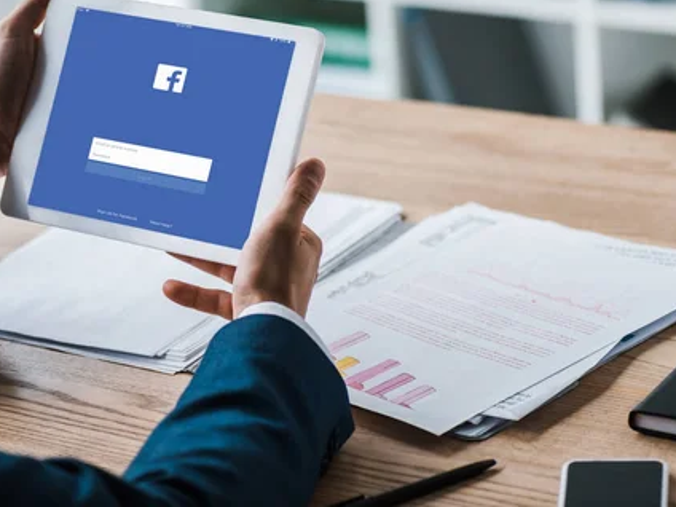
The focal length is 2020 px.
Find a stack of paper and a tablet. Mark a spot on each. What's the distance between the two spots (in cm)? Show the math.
Stack of paper: pixel (125, 289), depth ≈ 164.1 cm
Tablet: pixel (161, 125), depth ≈ 158.5 cm
Gap in the image plane ≈ 13.6 cm
Depth gap = 164.1 − 158.5 = 5.6 cm
Total distance = √(gap in the image plane² + depth gap²) = √(13.6² + 5.6²) = 14.7 cm
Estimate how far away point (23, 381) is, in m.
1.519
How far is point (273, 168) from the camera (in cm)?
154.9
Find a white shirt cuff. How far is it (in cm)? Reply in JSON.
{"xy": [287, 316], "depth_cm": 141.3}
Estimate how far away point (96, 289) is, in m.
1.640
